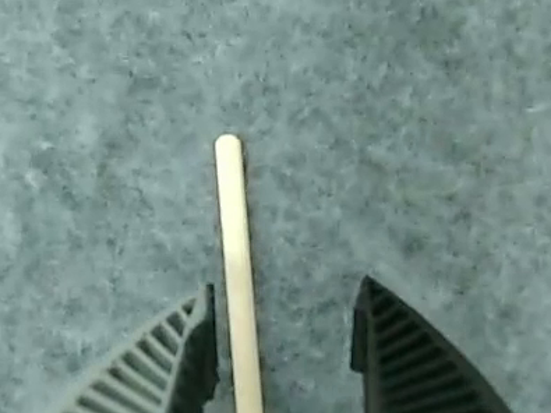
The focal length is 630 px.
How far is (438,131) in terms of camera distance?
161mm

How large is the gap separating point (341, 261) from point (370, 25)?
6.0 centimetres

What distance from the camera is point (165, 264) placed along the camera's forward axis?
14.2cm

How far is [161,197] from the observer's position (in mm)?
144

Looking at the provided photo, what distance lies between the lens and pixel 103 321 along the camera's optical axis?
137 mm

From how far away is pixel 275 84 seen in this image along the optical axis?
0.503 ft

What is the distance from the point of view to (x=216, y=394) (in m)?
0.141

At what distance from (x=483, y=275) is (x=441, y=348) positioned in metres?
0.056

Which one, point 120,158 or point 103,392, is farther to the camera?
point 120,158

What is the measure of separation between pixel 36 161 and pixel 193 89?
0.126 ft

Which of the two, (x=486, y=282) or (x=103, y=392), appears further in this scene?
(x=486, y=282)

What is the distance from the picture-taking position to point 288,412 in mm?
143

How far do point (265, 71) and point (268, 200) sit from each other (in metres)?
0.031

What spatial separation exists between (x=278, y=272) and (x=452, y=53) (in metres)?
0.073

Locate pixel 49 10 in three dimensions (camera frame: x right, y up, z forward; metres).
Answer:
(-0.050, 0.044, 0.144)

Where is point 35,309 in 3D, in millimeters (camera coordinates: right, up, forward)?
(-51, -22, 135)

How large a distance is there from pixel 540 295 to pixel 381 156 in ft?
0.182

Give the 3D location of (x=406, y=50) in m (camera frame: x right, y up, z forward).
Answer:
(0.033, 0.040, 0.162)

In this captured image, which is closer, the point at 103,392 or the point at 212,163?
the point at 103,392

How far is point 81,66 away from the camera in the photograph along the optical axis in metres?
0.144

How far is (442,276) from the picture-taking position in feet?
0.515
